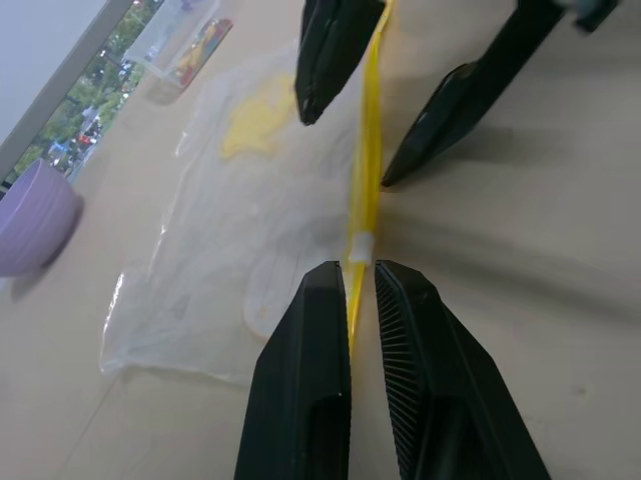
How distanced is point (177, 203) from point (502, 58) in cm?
19.5

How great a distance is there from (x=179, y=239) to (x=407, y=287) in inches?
6.46

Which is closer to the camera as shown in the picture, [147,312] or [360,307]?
[360,307]

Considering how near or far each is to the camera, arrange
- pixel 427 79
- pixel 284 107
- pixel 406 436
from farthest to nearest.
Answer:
pixel 284 107, pixel 427 79, pixel 406 436

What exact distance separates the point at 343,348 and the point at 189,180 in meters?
0.208

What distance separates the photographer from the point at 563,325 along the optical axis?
0.087 metres

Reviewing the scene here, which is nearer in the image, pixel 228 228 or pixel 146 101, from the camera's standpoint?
pixel 228 228

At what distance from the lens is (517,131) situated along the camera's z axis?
0.122 meters

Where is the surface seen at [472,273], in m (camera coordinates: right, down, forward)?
(0.041, 0.009, 0.108)

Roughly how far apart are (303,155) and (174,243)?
91mm

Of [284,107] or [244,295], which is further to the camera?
[284,107]

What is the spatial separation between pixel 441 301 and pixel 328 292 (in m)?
0.022

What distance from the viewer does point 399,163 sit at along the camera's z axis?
13.3 centimetres

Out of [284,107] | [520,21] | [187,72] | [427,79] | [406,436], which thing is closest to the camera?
[406,436]

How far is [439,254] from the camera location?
11.7 cm

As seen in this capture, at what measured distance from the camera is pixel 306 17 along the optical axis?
0.393 ft

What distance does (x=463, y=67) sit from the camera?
11.4cm

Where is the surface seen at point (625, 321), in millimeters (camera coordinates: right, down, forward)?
(63, 17, 81)

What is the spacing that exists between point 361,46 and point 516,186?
64 millimetres

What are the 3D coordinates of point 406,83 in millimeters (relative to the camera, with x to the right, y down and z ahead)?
(35, -66, 163)

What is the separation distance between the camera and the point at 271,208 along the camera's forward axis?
17.5 centimetres

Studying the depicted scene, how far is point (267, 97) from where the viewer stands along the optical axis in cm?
23.3

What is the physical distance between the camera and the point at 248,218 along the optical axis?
18.2cm
